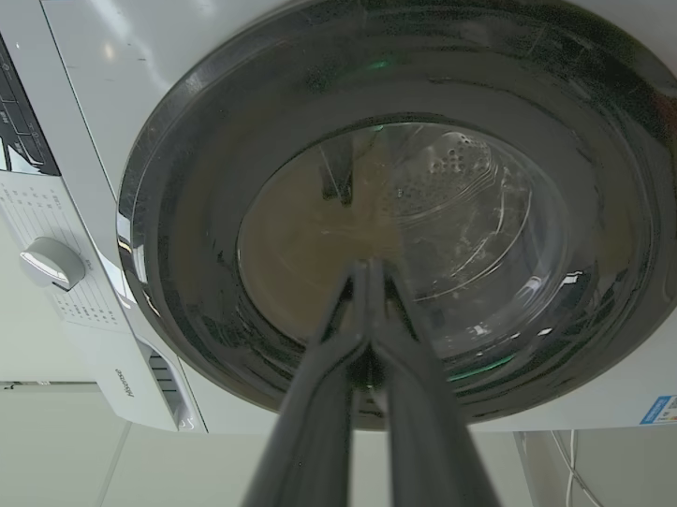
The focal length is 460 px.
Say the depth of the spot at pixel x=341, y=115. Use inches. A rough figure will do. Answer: I'd estimate 12 inches.
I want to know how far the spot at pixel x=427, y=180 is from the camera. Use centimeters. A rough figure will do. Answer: About 43 centimeters from the camera.
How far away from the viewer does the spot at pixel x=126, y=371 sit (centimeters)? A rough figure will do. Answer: About 56 centimeters.
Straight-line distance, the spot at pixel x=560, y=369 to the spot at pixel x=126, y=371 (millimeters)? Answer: Roughly 491 millimeters.
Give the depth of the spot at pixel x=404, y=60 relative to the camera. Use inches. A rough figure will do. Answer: It's roughly 11 inches from the lens.
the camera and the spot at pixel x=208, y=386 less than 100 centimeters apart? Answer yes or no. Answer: Yes.
